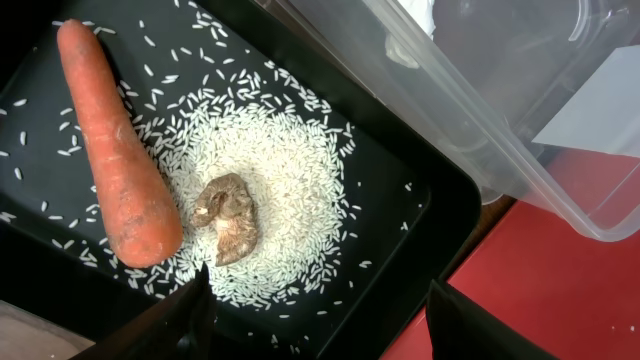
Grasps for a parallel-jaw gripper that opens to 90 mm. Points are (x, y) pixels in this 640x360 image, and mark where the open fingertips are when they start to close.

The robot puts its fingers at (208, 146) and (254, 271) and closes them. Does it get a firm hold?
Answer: Yes

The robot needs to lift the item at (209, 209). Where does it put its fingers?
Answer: [[198, 158], [259, 262]]

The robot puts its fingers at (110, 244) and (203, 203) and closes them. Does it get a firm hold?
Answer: No

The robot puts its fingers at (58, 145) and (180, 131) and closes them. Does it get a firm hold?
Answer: Yes

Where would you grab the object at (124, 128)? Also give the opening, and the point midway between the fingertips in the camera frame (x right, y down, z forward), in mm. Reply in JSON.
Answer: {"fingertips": [[77, 153], [169, 132]], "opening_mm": 49, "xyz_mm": [-108, -21, 177]}

